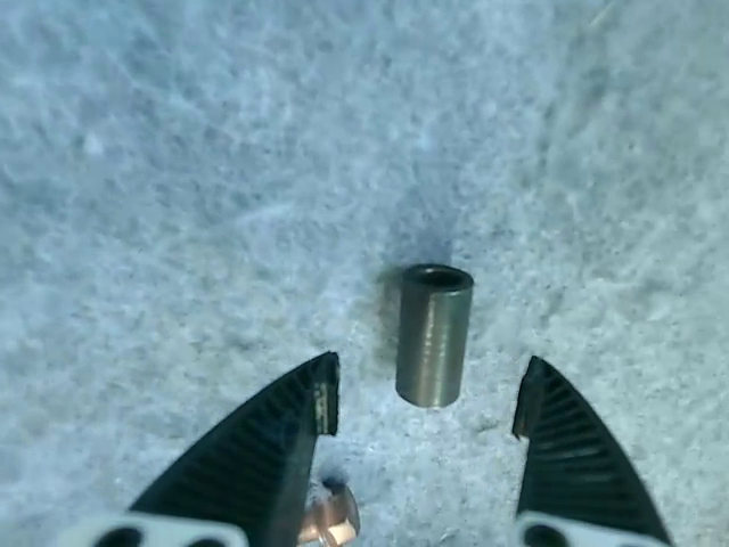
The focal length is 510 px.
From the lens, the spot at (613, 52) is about five inches away.
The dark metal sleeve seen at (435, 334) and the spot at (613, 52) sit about three inches from each other.
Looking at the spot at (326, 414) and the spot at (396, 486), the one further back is the spot at (396, 486).
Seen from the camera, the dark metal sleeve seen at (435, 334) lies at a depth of five inches.
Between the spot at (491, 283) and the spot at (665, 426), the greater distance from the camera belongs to the spot at (665, 426).
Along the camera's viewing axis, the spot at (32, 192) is four inches out.
